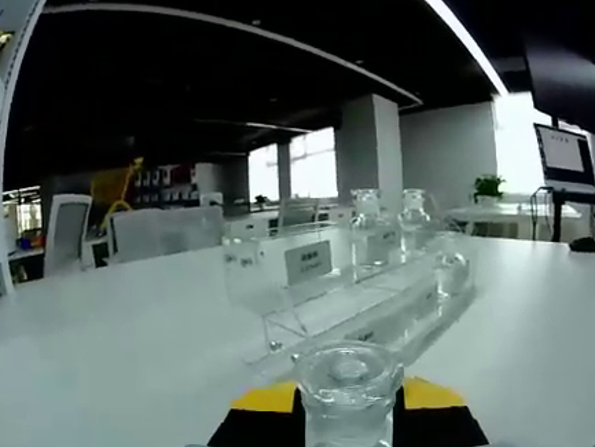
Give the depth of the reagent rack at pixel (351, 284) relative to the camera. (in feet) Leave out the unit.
0.9
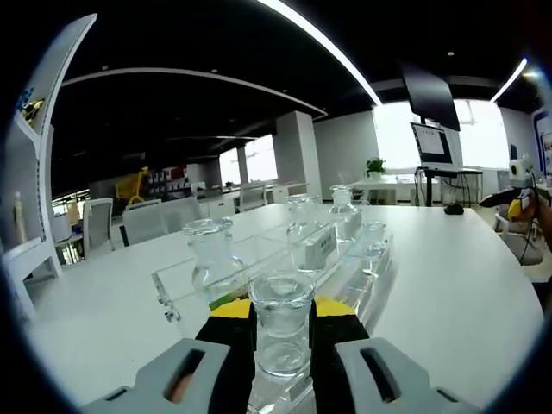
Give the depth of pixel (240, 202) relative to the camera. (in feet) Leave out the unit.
8.4
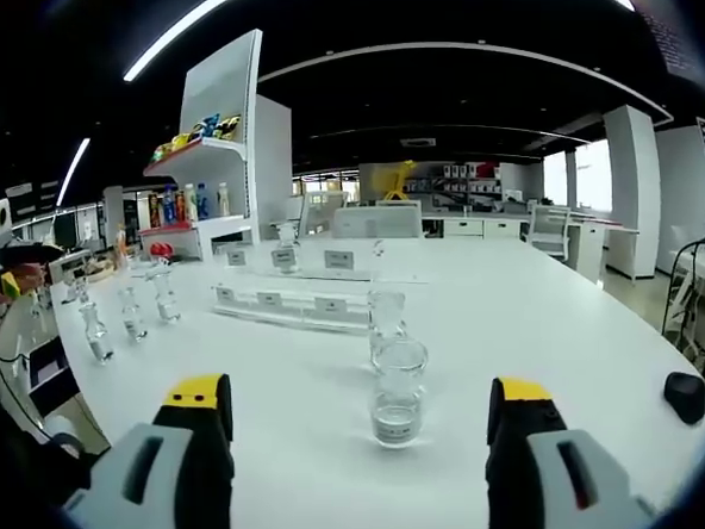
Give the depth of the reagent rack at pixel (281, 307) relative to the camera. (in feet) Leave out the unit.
1.3
